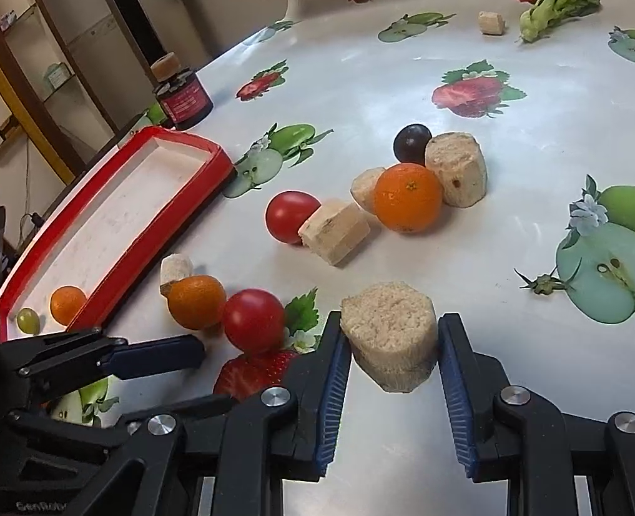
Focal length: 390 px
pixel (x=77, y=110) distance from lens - 175 centimeters
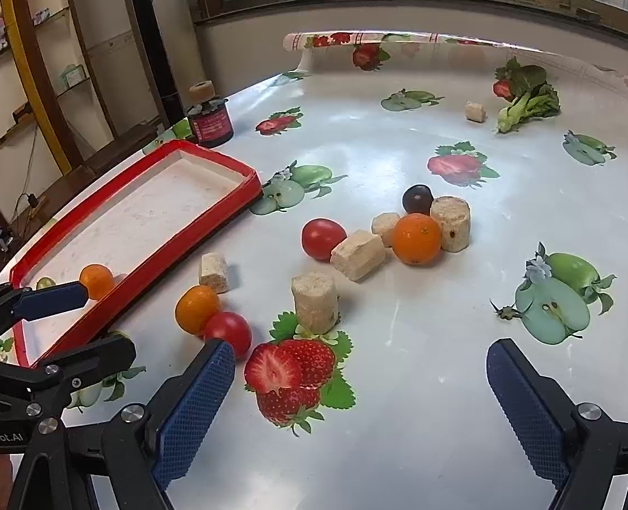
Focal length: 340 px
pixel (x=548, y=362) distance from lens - 17 centimeters
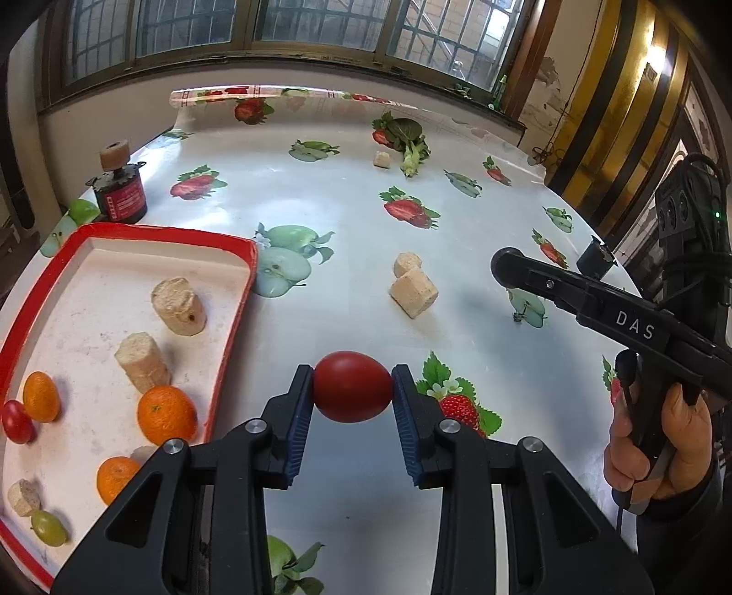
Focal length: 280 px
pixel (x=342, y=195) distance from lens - 32 centimeters
